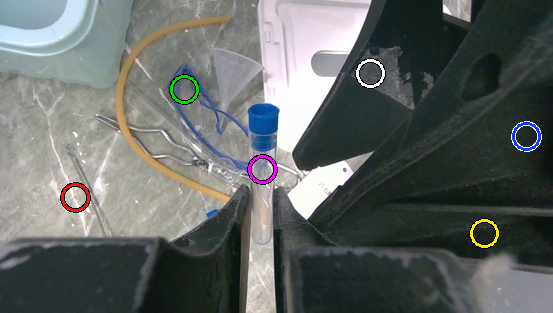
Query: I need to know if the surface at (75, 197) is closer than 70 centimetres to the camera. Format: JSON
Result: {"answer": true}
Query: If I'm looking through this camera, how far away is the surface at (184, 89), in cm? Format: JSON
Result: {"answer_cm": 33.1}
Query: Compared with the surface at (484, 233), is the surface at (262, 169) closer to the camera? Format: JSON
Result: {"answer": false}
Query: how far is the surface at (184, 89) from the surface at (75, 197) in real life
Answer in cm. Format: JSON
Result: {"answer_cm": 16.5}
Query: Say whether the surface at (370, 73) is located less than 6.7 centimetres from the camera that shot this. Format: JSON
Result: {"answer": false}
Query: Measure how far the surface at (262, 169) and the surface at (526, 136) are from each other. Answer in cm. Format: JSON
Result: {"answer_cm": 9.4}
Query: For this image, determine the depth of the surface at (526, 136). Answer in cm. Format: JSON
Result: {"answer_cm": 6.8}
